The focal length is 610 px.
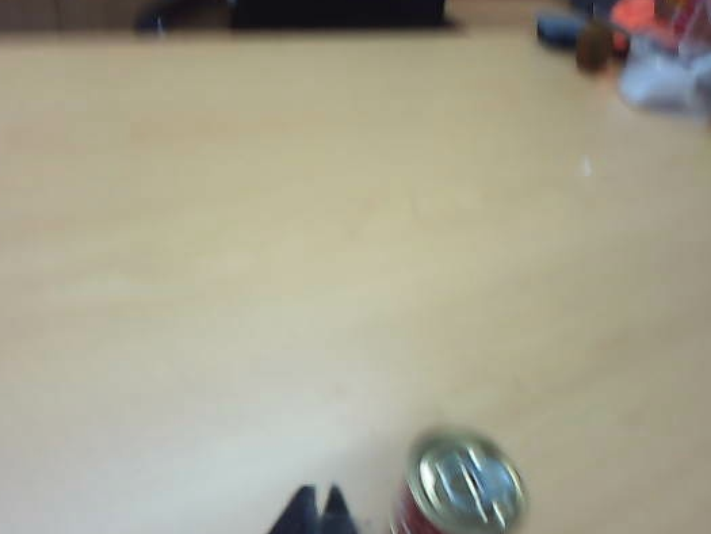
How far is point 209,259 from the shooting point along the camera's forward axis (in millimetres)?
480

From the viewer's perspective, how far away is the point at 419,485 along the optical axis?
0.277 m

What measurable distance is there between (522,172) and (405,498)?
47.9 centimetres

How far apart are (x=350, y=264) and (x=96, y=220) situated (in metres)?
0.202

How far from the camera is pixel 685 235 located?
631 mm

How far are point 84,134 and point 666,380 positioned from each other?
1.788ft

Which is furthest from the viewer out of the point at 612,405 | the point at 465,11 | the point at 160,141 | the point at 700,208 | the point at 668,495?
the point at 465,11

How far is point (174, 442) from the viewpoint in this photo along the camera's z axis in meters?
0.354

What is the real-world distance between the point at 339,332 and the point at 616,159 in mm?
489

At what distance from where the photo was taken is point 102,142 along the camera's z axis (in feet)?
1.906

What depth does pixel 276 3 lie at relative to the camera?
1.367m

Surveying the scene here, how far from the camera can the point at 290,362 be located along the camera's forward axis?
412 mm

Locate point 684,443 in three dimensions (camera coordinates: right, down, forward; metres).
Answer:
(0.223, 0.120, 0.411)

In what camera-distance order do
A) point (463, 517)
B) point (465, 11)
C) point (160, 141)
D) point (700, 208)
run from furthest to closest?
point (465, 11) → point (700, 208) → point (160, 141) → point (463, 517)

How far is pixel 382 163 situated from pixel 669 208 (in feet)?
1.064

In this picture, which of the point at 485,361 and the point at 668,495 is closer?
the point at 668,495

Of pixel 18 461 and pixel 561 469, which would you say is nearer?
pixel 18 461

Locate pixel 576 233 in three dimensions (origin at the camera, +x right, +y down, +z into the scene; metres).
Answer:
(0.217, -0.033, 0.597)

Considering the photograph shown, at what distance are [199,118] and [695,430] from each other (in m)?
0.532

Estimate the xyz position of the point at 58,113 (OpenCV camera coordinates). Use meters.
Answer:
(-0.286, -0.149, 0.609)

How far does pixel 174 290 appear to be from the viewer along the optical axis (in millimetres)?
448

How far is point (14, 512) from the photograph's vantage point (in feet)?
1.023

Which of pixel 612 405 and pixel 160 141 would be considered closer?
pixel 612 405
